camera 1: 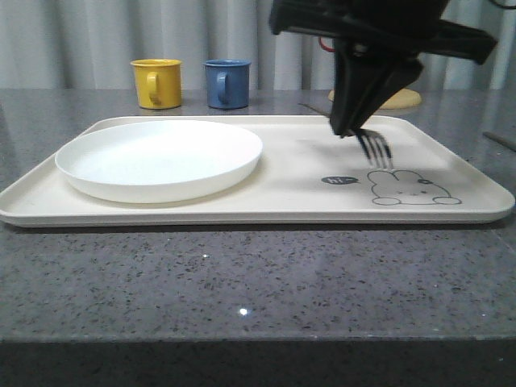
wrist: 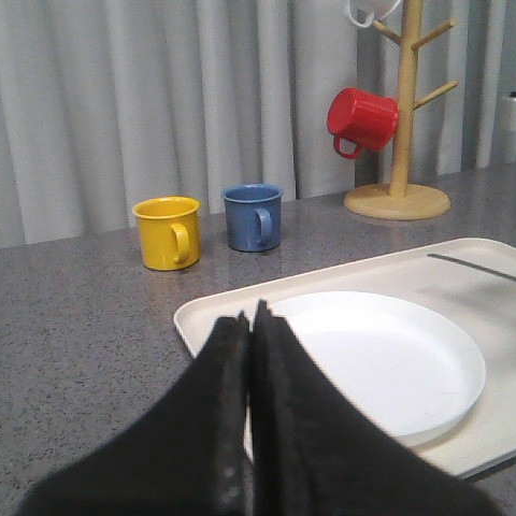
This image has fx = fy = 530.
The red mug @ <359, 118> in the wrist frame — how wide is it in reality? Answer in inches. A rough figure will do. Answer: 4 inches
